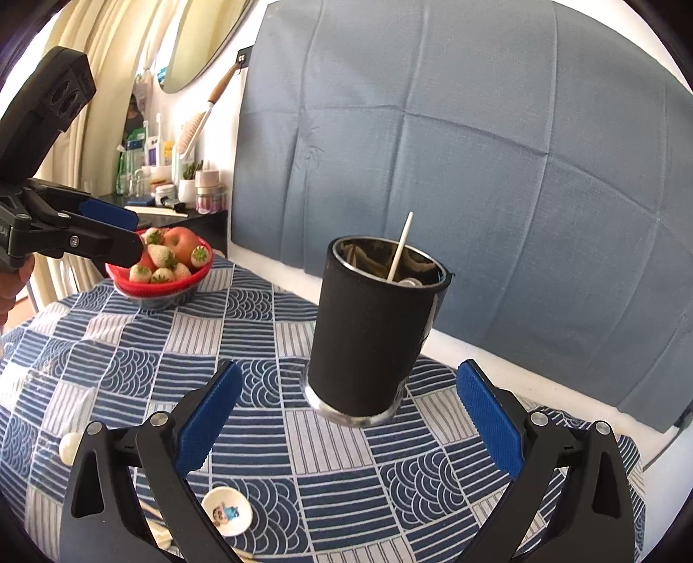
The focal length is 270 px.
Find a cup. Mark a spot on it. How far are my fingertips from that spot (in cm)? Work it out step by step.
Where the fingertips would meet: pixel (347, 361), depth: about 12.9 cm
Cup: pixel (374, 323), depth: about 19.2 cm
Forward = object depth - fingertip depth = 19.2 - 12.9 = 6.3 cm
Right of the fingertips: about 1.9 cm
Down from the fingertips: about -1.1 cm
Distance = sqrt(forward^2 + right^2 + down^2) = sqrt(6.3^2 + 1.9^2 + (-1.1)^2) = 6.7 cm
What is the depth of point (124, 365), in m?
0.225
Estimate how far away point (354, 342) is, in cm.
20.5
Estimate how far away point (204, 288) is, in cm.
40.0
